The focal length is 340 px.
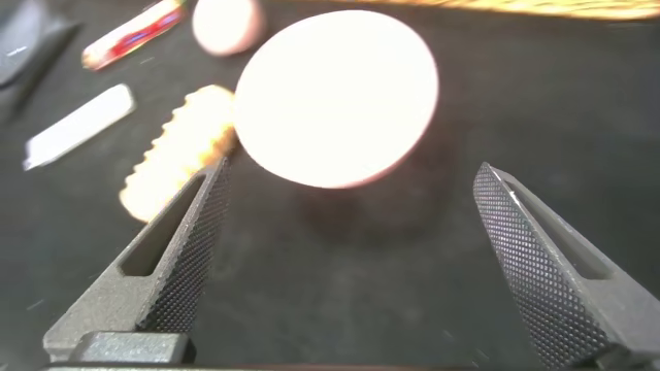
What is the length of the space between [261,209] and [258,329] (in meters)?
0.105

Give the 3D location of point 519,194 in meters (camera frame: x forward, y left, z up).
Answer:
(0.105, -0.061, -0.002)

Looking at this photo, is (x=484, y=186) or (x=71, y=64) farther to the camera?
(x=71, y=64)

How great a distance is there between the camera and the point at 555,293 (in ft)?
0.271

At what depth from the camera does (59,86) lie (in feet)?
1.446

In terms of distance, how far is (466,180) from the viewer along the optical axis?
276 mm

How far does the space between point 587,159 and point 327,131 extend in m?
0.203

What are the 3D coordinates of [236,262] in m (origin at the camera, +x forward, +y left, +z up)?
(0.307, 0.083, -0.067)

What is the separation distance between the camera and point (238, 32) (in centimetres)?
34.9

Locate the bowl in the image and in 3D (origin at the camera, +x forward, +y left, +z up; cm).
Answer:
(335, 98), at (27.2, -0.6, 7.4)

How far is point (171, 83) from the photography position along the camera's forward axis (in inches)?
15.49

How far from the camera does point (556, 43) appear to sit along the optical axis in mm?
294

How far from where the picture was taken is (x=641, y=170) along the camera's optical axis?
0.245 meters

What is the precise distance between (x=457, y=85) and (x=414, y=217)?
131mm

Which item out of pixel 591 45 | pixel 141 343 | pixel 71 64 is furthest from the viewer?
pixel 71 64

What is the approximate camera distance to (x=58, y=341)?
0.222 feet

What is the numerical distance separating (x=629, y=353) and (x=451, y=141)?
9.57 inches

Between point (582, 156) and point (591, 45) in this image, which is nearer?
point (582, 156)
